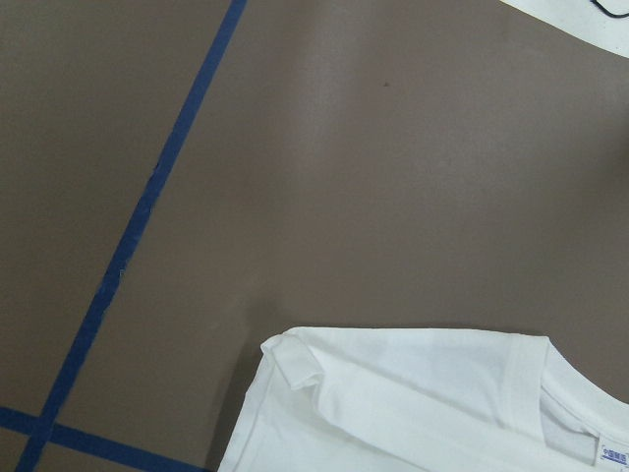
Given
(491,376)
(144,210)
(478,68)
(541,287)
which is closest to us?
(144,210)

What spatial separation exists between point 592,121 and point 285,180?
0.257 meters

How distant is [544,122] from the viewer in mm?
357

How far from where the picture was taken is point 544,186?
345 millimetres

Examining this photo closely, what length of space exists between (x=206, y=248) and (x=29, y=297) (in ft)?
0.334

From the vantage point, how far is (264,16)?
327mm

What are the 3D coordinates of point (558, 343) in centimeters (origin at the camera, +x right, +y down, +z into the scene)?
(17.1, 7.3, 31.9)

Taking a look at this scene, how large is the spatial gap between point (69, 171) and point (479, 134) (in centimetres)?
28.3

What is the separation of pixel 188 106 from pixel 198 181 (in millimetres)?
52

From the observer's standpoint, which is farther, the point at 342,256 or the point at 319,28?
the point at 319,28

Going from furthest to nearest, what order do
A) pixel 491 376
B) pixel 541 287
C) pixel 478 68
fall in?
pixel 478 68
pixel 541 287
pixel 491 376

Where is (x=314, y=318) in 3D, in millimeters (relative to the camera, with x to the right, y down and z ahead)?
(-1, 50, 288)

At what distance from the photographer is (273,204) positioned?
0.299 m

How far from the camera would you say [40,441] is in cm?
24.5

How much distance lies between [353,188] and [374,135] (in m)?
0.044

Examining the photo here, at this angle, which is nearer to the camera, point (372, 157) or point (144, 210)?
point (144, 210)

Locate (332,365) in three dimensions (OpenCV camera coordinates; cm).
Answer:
(1.1, 7.7, 27.7)

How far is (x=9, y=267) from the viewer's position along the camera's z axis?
0.260 meters

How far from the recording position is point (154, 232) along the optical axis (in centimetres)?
28.0

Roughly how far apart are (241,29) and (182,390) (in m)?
0.243

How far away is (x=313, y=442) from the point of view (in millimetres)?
270

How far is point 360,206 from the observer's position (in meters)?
0.311

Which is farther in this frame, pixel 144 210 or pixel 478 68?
pixel 478 68
